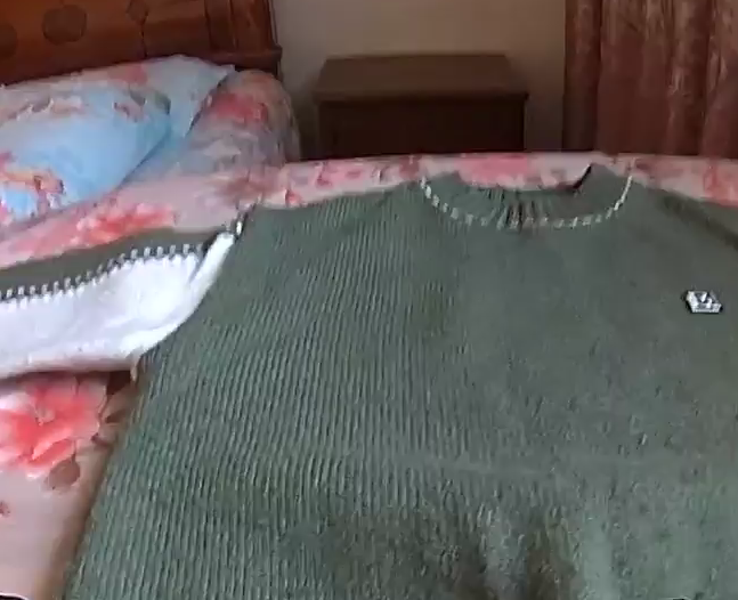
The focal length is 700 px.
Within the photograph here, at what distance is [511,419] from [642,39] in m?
1.139

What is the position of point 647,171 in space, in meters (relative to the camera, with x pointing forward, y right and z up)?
(0.558, 0.236, 0.114)

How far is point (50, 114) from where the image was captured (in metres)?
1.080

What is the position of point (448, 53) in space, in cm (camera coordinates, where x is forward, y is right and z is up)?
(179.9, 21.6, 66.8)

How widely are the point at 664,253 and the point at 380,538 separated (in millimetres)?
276

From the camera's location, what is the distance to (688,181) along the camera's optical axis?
0.539 meters

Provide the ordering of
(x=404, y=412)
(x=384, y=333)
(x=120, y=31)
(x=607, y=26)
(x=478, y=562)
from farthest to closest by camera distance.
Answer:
(x=120, y=31) > (x=607, y=26) > (x=384, y=333) > (x=404, y=412) > (x=478, y=562)

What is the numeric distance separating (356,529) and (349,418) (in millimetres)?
63

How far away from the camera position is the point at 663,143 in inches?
44.49

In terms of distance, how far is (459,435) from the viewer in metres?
0.300

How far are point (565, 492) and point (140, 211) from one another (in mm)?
416

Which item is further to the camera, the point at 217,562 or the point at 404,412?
the point at 404,412

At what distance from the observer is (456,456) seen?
0.289 m

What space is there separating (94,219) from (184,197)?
76 mm

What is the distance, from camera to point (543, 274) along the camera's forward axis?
40.4 centimetres

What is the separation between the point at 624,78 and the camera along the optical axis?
1.297 meters

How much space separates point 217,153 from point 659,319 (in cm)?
101.0

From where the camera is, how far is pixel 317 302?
38.7 cm

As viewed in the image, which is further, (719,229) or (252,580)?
(719,229)

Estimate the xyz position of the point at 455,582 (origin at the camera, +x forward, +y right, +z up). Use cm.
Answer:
(23.3, 3.2, -9.9)

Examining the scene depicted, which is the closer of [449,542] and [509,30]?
[449,542]

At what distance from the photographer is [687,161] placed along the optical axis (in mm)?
578

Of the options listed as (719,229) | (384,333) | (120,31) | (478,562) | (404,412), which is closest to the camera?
(478,562)
